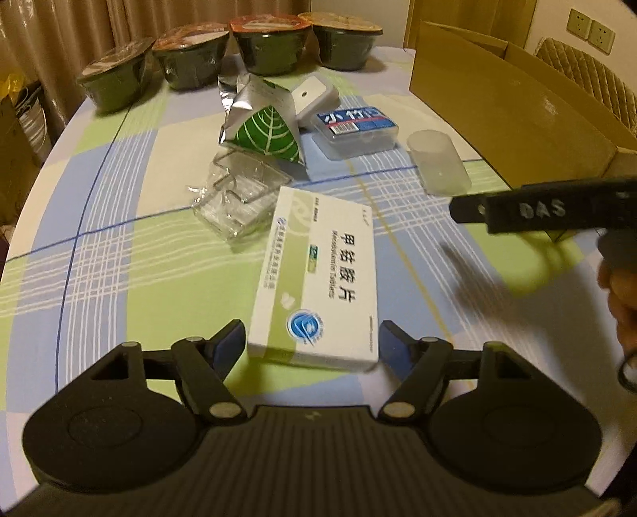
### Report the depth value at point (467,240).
23.8 centimeters

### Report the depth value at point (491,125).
28.2 centimeters

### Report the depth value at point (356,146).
28.9 centimeters

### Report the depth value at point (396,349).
11.8 centimeters

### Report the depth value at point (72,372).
15.3 centimeters

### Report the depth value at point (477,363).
8.5 centimeters

